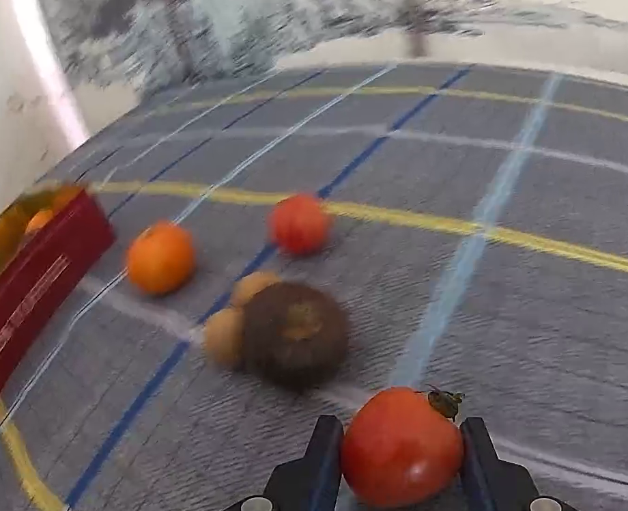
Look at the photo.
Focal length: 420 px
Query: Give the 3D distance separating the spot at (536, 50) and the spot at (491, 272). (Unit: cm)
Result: 55.0 cm
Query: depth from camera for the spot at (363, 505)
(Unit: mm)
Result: 113 mm
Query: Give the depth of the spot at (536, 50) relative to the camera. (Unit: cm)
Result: 53.4 cm
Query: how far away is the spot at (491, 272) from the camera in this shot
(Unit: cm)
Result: 17.7 cm
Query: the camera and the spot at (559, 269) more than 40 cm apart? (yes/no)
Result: No
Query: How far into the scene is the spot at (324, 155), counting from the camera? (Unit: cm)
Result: 31.6 cm
